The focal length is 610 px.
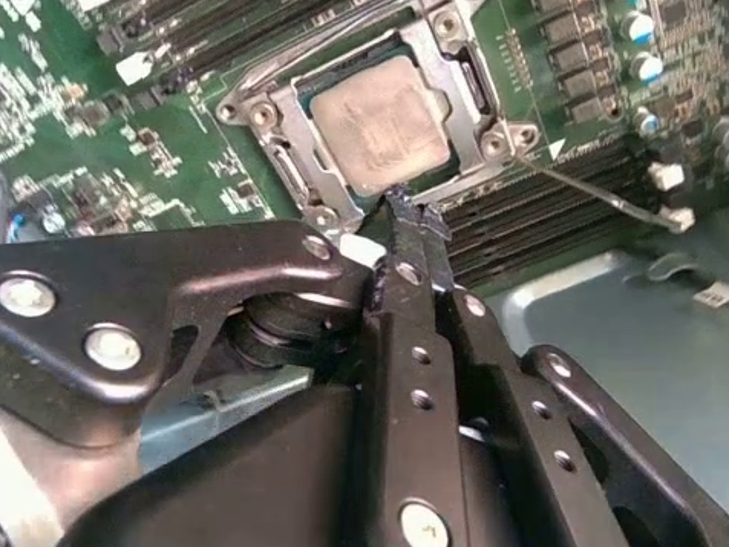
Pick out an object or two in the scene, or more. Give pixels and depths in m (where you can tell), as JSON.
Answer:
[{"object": "cpu", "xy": [388, 126], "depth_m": 0.213}, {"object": "thin wire lever", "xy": [593, 190]}]

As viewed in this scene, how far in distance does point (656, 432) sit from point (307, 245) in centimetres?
13.8

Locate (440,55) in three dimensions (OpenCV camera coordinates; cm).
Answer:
(2.5, -7.2, 20.0)

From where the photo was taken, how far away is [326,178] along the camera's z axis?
22.5 centimetres

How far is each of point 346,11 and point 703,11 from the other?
11.9cm

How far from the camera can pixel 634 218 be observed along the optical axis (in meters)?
0.24

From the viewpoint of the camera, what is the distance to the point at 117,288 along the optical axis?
77 millimetres

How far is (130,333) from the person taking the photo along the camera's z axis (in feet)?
0.24

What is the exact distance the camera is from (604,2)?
0.651ft

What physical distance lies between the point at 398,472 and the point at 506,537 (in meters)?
0.02

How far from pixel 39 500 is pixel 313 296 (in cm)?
5.9

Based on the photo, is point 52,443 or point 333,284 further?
point 333,284

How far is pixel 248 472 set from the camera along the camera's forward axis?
0.219 feet

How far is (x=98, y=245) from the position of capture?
0.269ft

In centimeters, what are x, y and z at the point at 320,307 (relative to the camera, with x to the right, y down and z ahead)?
(-0.8, 0.6, 11.2)

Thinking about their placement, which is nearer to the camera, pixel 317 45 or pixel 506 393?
pixel 506 393

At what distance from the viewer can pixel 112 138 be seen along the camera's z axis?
0.730ft
